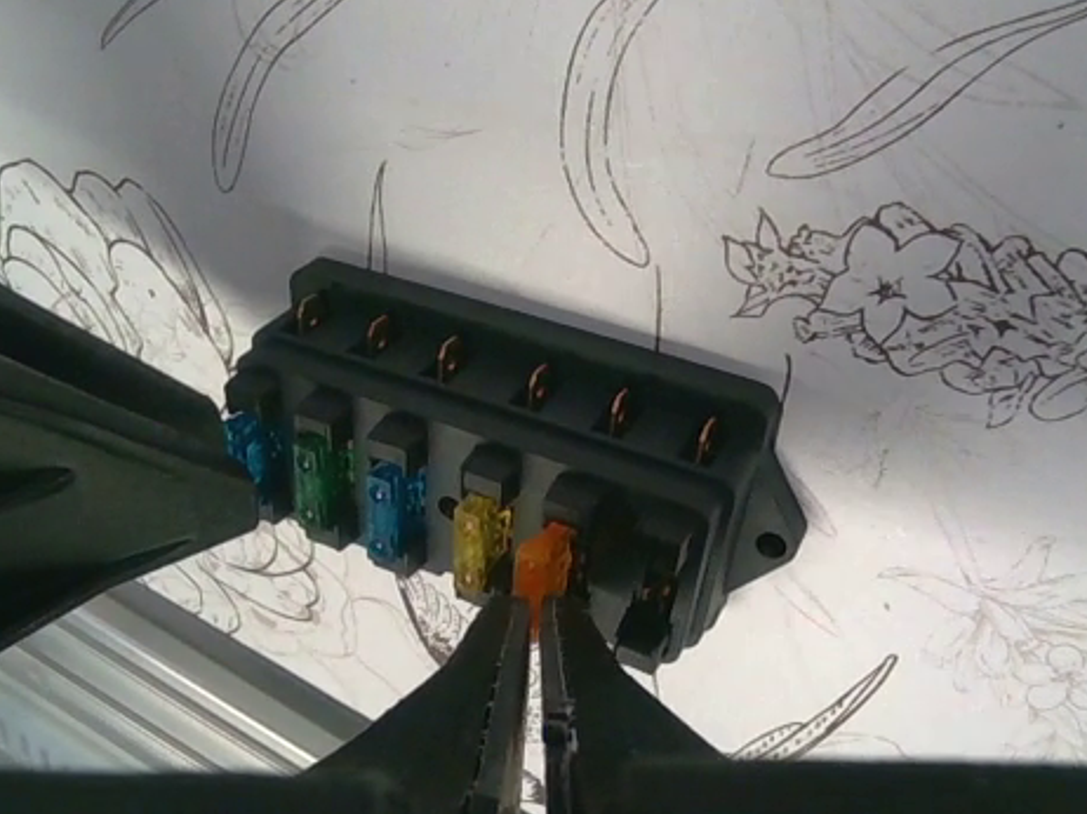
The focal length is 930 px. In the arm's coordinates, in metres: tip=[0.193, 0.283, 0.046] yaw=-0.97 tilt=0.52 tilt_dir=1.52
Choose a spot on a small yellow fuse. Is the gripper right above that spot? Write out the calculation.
Small yellow fuse: at (483, 525)
Where the gripper would land: (606, 487)
Gap right in the image ≈ -0.008 m
Gap up in the image ≈ 0.011 m (as if seen from straight overhead; perspective puts the point's pixel below the landing spot)
Image right, in the arm's axes = (cos(yaw), sin(yaw)) = (cos(-0.97), sin(-0.97)) = (0.565, -0.825)
Image up, in the arm's axes = (-sin(yaw), cos(yaw)) = (0.825, 0.565)
Move = gap right * image right + gap up * image up = -0.008 * (0.565, -0.825) + 0.011 * (0.825, 0.565) = (0.005, 0.013) m
Target = tip + move = (0.193, 0.283) + (0.005, 0.013) = (0.198, 0.296) m
Distance to move = sqrt(0.005^2 + 0.013^2) = 0.014 m
Lined up (within 0.02 m)? 0.014 < 0.02, so yes
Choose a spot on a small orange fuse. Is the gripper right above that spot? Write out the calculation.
Small orange fuse: at (542, 577)
Where the gripper would land: (606, 487)
Gap right in the image ≈ 0.005 m (as if seen from straight overhead; perspective puts the point's pixel left of the landing spot)
Gap up in the image ≈ 0.007 m (as if seen from straight overhead; perspective puts the point's pixel below the landing spot)
Image right, in the arm's axes = (cos(yaw), sin(yaw)) = (cos(-0.97), sin(-0.97)) = (0.565, -0.825)
Image up, in the arm's axes = (-sin(yaw), cos(yaw)) = (0.825, 0.565)
Move = gap right * image right + gap up * image up = 0.005 * (0.565, -0.825) + 0.007 * (0.825, 0.565) = (0.009, 0.000) m
Target = tip + move = (0.193, 0.283) + (0.009, 0.000) = (0.202, 0.283) m
Distance to move = sqrt(0.009^2 + 0.000^2) = 0.009 m
Lined up (within 0.02 m)? 0.009 < 0.02, so yes
